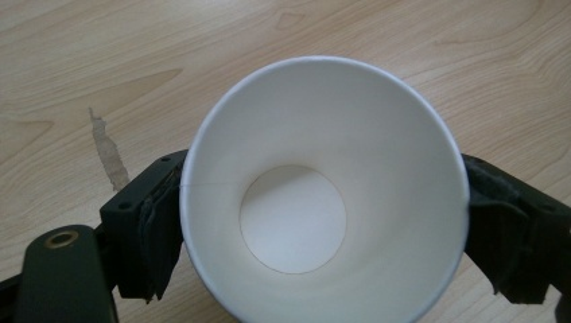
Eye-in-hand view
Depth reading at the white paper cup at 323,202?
roughly 14.4 cm

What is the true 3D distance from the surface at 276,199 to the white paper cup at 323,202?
roughly 2.3 cm

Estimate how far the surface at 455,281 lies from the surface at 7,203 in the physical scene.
roughly 22.1 cm

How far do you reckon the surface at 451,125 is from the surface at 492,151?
roughly 2.7 cm

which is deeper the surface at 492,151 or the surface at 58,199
the surface at 492,151

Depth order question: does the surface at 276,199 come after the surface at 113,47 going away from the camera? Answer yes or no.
no

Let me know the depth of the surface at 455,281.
roughly 14.6 cm

